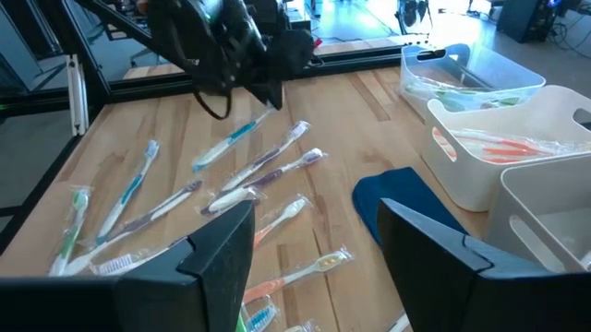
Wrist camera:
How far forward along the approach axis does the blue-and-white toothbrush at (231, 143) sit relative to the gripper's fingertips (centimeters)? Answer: 37.1 centimeters from the fingertips.
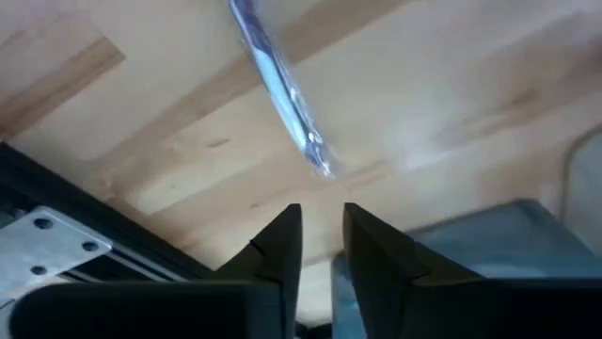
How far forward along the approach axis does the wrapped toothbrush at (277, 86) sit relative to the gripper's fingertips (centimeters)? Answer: 5.7 centimeters from the fingertips.
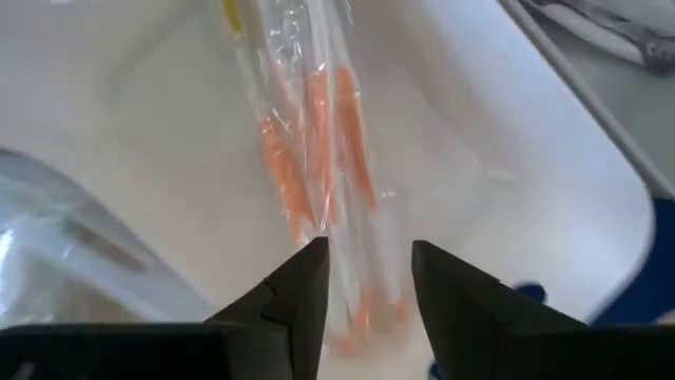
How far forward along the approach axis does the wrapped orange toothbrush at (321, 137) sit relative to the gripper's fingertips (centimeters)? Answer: 6.8 centimeters from the fingertips.
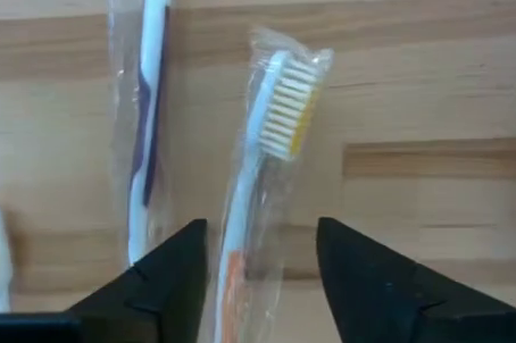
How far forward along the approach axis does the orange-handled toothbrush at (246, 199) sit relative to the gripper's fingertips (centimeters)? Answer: 1.7 centimeters from the fingertips.
